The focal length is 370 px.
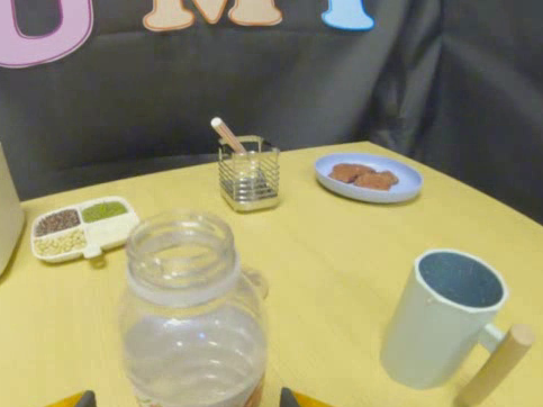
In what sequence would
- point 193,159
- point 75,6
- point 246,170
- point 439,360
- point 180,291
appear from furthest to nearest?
point 193,159
point 75,6
point 246,170
point 439,360
point 180,291

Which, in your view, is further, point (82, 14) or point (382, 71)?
point (382, 71)

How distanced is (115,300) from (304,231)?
0.268 meters

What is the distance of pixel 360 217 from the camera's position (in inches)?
21.42

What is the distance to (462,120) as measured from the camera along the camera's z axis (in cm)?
107.2

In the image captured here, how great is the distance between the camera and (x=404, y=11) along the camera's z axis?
0.955 m

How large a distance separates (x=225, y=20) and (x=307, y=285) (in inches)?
28.27

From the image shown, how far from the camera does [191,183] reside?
2.094 ft

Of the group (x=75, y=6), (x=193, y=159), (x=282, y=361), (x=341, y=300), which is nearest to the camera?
(x=282, y=361)

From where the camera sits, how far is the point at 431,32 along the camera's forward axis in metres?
1.009

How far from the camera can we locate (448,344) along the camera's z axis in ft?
0.736

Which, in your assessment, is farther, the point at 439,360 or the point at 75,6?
the point at 75,6

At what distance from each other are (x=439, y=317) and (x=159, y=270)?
0.198 meters

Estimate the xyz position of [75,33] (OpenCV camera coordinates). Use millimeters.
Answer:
(-377, -434, 619)

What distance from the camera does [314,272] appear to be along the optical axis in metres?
0.403

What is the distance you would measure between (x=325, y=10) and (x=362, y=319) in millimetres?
910

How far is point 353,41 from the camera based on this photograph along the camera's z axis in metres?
0.936

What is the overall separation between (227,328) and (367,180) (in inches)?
22.17

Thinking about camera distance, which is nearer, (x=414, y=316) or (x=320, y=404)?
(x=320, y=404)

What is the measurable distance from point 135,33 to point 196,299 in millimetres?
785

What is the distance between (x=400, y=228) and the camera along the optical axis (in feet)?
1.697

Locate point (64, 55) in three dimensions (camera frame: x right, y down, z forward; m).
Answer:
(-0.409, -0.383, 0.635)

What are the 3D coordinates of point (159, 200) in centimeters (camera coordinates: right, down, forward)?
(-17.9, -0.8, 57.2)
